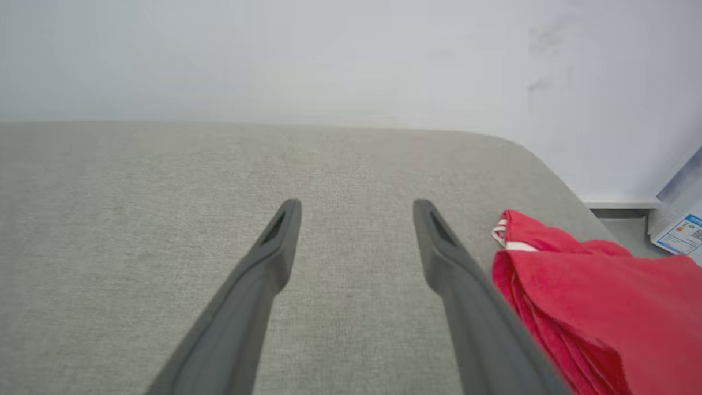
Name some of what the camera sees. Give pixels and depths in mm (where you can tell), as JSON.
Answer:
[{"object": "garment", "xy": [608, 309], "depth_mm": 166}, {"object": "blue label", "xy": [685, 232]}]

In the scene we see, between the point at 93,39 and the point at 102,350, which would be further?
the point at 93,39

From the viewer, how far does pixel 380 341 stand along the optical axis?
0.178 metres

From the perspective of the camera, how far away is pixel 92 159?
0.976 feet

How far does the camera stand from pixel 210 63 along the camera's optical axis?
0.479 meters

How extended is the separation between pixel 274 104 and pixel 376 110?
195 mm

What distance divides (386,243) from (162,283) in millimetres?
166

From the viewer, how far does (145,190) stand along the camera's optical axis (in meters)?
0.262

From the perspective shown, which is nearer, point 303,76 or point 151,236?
point 151,236

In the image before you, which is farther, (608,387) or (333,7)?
(333,7)

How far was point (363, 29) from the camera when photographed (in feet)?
1.489

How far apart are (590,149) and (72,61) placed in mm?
1047

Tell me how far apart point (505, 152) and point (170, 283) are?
394mm

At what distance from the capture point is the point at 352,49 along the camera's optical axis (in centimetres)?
47.4

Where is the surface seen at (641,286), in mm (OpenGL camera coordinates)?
(200, -62, -185)

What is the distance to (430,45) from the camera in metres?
0.473

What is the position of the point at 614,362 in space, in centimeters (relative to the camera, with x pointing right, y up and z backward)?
(13.8, -8.7, -14.1)

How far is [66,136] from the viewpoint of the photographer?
33.2 cm
